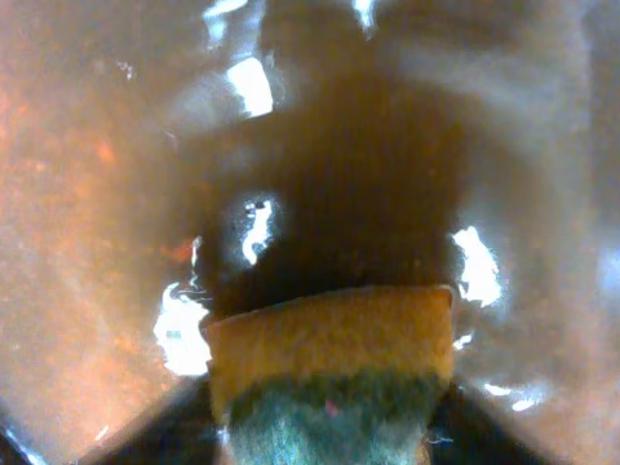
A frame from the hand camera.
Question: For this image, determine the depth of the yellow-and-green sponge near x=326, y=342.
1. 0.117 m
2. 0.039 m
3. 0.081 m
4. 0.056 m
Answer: 3.

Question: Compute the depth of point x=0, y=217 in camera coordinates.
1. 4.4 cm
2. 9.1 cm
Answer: 2.

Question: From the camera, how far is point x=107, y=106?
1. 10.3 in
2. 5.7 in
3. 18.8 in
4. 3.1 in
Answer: 4.

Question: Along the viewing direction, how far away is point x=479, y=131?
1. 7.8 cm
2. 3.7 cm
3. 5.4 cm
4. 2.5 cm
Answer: 1.

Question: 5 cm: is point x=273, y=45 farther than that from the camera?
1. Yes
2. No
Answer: 1.

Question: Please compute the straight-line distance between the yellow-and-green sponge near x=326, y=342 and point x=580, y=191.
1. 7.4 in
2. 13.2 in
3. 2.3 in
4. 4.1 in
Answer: 3.

